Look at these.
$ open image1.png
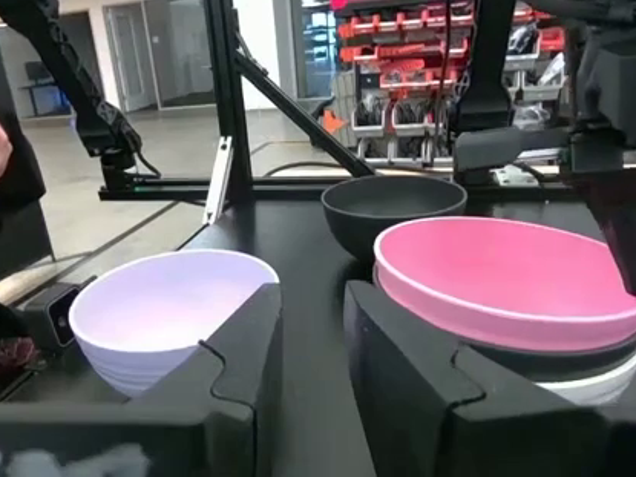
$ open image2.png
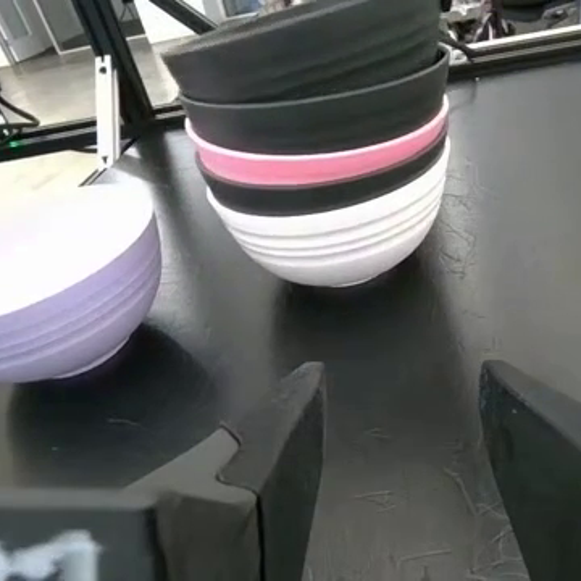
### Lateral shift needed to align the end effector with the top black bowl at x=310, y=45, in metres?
0.028 m to the left

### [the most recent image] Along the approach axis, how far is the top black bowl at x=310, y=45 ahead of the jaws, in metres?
0.149 m

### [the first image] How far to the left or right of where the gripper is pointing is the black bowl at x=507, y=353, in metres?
0.110 m to the right

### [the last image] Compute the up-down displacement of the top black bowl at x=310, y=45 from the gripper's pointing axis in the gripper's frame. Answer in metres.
0.077 m up

